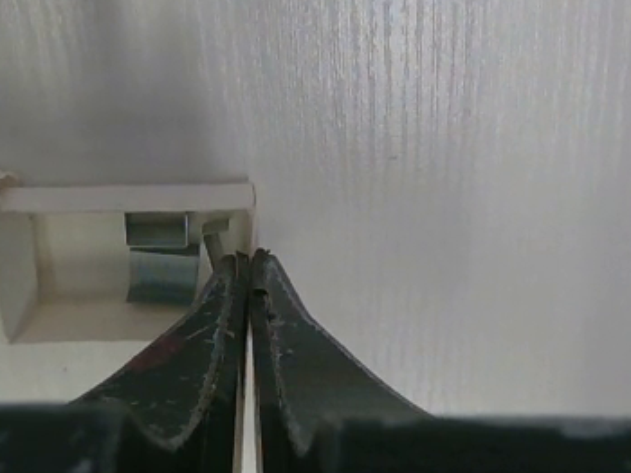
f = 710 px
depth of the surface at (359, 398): 80 millimeters
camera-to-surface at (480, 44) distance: 146 millimeters
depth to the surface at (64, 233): 145 millimeters
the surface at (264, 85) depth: 143 millimeters
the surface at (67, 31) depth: 132 millimeters
